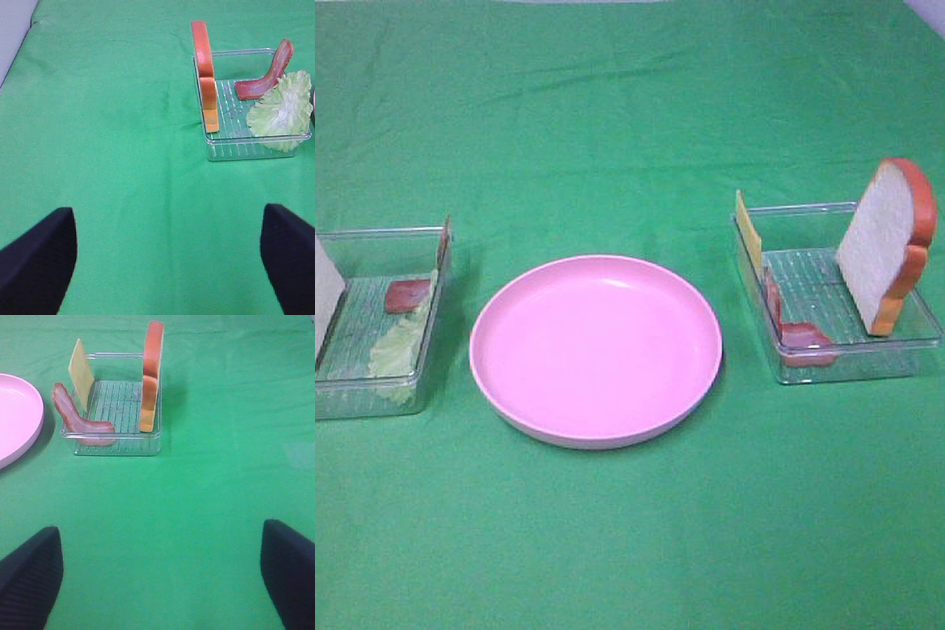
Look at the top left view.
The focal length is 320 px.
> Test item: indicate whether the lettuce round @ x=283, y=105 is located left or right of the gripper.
right
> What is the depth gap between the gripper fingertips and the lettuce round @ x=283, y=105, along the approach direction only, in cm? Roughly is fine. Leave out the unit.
35
